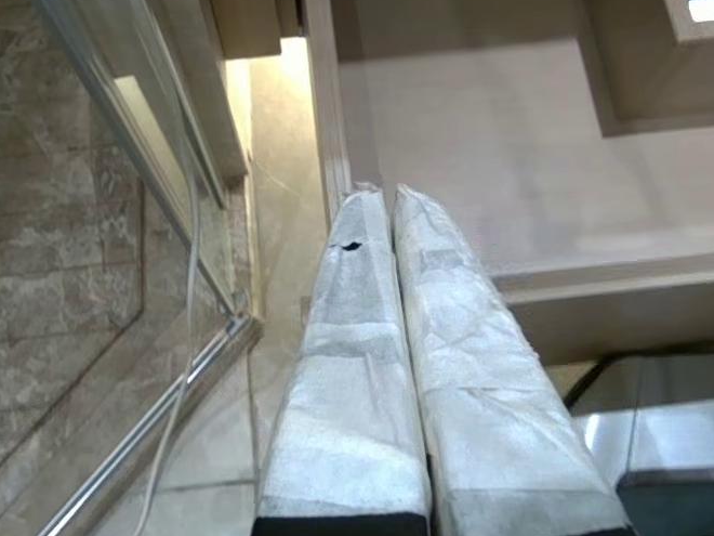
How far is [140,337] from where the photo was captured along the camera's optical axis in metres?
0.758

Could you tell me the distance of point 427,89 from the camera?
24.00 inches

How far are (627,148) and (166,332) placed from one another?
1.635ft

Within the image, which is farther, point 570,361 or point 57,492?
point 57,492

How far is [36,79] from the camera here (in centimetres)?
86.0

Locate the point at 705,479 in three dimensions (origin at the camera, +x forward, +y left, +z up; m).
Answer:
(0.534, -0.256, -0.156)

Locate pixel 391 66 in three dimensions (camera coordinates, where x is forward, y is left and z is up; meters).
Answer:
(0.615, -0.027, 0.178)

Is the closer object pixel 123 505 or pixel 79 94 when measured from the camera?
pixel 123 505

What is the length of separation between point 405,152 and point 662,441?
0.302 m

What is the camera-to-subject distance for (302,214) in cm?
84.4

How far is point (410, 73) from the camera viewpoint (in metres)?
0.614

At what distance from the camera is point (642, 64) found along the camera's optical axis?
0.548 metres

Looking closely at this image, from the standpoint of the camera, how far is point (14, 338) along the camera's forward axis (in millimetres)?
747

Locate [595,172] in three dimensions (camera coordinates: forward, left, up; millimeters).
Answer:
(589, -196, 80)

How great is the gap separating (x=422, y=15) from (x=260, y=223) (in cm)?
32.4

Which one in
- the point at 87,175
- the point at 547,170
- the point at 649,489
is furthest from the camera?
the point at 87,175

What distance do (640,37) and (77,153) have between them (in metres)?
0.634

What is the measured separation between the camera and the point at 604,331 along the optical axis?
0.468 m

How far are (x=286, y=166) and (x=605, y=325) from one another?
51.1 cm

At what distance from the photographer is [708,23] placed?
497 millimetres

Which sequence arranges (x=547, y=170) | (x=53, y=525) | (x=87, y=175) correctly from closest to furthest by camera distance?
(x=547, y=170) < (x=53, y=525) < (x=87, y=175)

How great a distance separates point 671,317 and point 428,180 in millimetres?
218

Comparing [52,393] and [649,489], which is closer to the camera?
[649,489]
